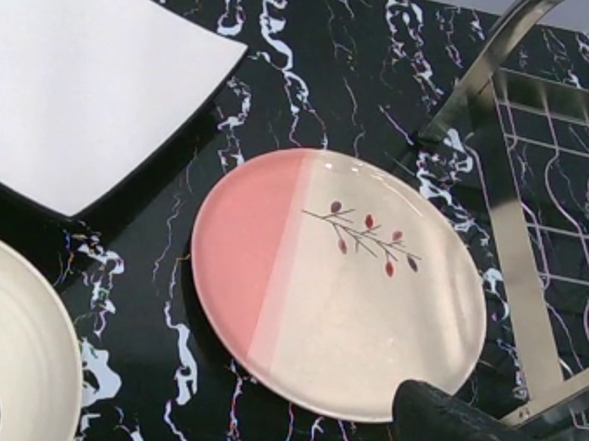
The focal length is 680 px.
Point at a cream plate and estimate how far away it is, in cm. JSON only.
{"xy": [340, 290], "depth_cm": 45.5}
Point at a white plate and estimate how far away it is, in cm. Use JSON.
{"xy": [20, 58], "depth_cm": 46.0}
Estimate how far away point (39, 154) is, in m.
0.42
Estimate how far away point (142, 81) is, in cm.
47.4
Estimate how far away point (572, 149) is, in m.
0.60
